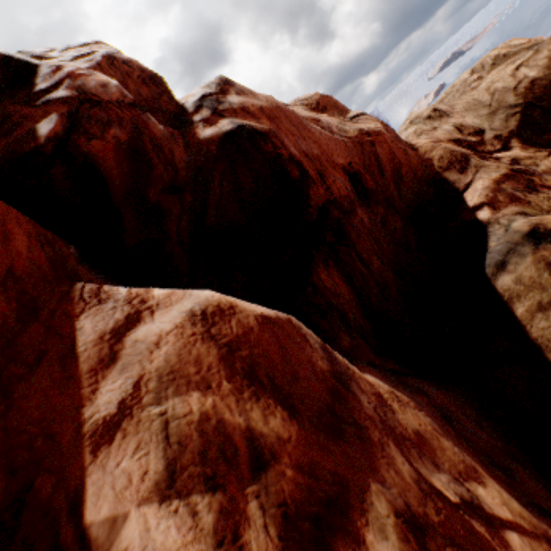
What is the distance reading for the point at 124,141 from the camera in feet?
25.6

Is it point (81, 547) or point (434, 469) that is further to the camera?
point (434, 469)

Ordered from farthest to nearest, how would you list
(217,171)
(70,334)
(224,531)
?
(217,171) → (70,334) → (224,531)

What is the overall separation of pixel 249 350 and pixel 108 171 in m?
4.15

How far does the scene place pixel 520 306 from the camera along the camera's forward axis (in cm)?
831

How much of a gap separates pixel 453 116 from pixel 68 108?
13774mm

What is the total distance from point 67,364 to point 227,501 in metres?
1.76

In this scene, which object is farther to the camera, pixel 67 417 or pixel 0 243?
pixel 0 243

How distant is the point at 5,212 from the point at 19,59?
5274mm

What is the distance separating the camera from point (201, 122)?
9442mm

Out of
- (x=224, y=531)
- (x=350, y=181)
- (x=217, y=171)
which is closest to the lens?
(x=224, y=531)

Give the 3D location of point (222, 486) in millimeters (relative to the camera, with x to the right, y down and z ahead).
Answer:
(-302, 1274, 3496)

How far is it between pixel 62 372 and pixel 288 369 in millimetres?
1762

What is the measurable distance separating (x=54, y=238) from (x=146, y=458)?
286 centimetres

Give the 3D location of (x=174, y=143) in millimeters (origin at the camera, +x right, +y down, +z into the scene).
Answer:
(-1673, -2282, 8554)

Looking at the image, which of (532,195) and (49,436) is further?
(532,195)

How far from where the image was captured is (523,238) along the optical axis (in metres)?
9.10

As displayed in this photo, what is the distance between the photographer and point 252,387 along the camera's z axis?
4206 mm

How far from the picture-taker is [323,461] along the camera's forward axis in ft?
12.5

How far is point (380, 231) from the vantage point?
37.0ft

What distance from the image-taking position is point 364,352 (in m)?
7.71

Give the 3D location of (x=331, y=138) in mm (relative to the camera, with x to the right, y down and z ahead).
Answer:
(1367, -3325, 11727)

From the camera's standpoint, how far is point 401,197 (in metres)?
12.5
